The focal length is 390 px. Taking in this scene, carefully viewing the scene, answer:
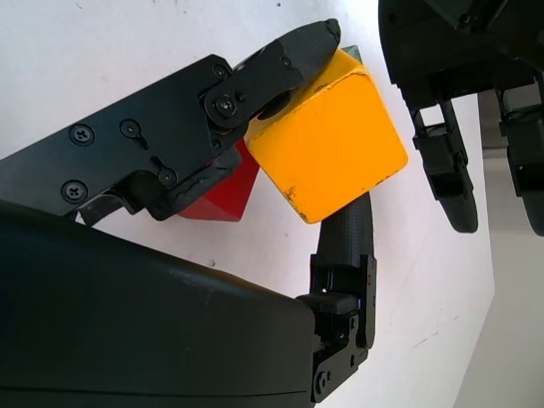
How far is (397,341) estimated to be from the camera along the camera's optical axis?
45.3cm

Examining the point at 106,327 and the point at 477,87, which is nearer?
the point at 106,327

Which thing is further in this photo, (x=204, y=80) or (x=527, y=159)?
(x=527, y=159)

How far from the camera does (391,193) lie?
1.391 feet

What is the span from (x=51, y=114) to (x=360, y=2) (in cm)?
29.8

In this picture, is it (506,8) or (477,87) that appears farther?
(477,87)

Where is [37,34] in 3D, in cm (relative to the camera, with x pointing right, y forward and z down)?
(-9.8, 16.6, -7.1)

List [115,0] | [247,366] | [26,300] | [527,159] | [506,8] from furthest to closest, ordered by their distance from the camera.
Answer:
1. [527,159]
2. [115,0]
3. [506,8]
4. [247,366]
5. [26,300]

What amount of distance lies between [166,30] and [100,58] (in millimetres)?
43

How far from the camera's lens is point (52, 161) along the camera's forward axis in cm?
6.9

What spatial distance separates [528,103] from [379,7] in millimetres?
102

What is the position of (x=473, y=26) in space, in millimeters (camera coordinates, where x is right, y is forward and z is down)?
(92, 175, -81)

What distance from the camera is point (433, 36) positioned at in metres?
0.21

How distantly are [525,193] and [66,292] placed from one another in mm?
259

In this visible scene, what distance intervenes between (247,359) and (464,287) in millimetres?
678

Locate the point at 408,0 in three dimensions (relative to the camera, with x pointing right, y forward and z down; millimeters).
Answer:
(75, 212, -112)

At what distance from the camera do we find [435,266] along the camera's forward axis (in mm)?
540

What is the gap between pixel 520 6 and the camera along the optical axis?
16.0 centimetres

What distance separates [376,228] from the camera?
1.311 feet

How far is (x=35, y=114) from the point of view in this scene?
0.546 feet

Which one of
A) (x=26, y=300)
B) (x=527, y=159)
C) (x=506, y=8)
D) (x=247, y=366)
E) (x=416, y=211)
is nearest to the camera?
(x=26, y=300)

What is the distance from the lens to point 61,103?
0.17 meters

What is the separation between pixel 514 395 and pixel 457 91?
33.59 inches
